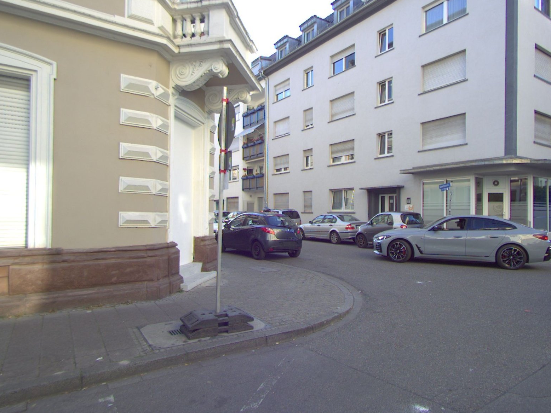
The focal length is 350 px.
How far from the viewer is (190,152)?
26.1 feet

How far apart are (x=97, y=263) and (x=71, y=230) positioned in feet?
2.05

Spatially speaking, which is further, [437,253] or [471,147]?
[471,147]

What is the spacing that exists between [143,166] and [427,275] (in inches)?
265

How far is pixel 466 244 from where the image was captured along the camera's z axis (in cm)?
995

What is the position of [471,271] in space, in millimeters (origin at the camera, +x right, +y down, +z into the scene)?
(4833, 1533, 8650)

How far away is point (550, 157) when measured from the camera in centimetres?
1349

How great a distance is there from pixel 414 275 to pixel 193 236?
530cm

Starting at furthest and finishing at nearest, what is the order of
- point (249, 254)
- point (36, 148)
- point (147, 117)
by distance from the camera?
point (249, 254)
point (147, 117)
point (36, 148)

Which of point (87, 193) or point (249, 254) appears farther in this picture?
point (249, 254)

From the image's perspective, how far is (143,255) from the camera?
5.72 meters

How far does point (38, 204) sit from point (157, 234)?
1831mm

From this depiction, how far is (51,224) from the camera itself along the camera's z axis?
16.9 ft

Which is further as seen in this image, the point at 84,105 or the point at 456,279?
the point at 456,279

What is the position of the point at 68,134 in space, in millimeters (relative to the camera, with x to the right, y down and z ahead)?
(-3129, -1047, 5250)

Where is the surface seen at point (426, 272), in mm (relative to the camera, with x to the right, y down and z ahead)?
(3691, 1562, 8543)

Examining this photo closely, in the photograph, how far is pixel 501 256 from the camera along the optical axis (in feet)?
31.9

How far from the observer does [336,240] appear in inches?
669

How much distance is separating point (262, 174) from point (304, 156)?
4.34 metres

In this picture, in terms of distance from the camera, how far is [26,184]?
5013 millimetres

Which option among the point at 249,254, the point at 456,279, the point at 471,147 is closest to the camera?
the point at 456,279

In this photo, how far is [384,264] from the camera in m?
9.75

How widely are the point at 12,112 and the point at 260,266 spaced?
6077 millimetres
